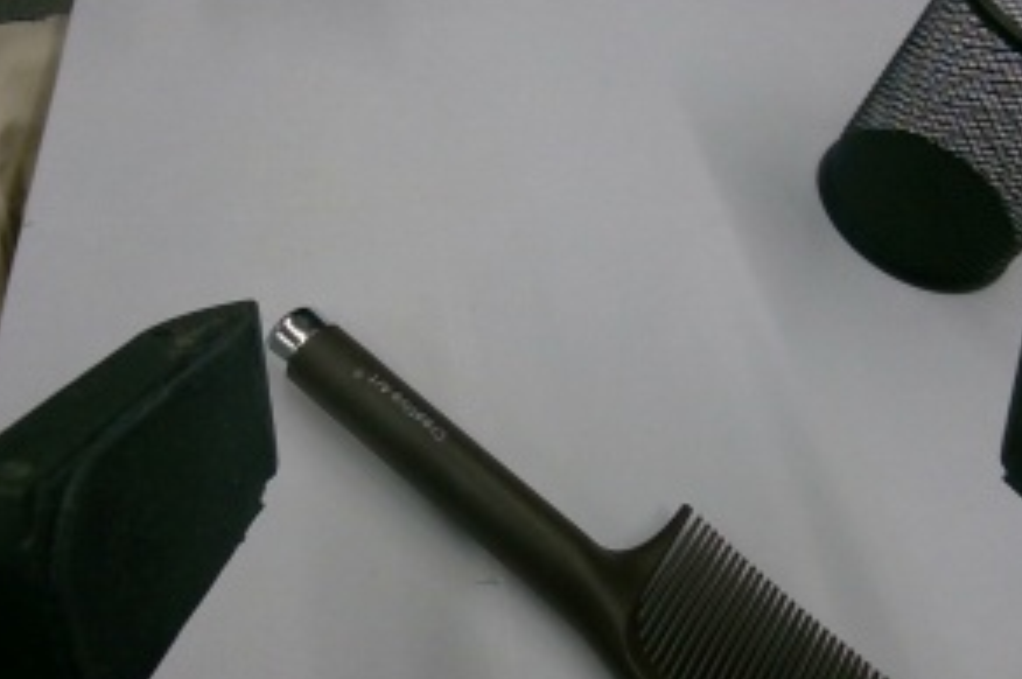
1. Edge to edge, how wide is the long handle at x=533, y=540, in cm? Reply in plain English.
The real width of the long handle at x=533, y=540 is roughly 1.8cm.
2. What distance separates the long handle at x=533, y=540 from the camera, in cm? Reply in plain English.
In this image, the depth of the long handle at x=533, y=540 is roughly 18.6cm.
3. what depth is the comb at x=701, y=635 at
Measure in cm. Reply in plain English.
Relative to the camera, the comb at x=701, y=635 sits at a depth of 18.5cm.
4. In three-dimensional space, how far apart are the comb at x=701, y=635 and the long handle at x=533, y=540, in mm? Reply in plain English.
The distance separating the comb at x=701, y=635 and the long handle at x=533, y=540 is roughly 47mm.
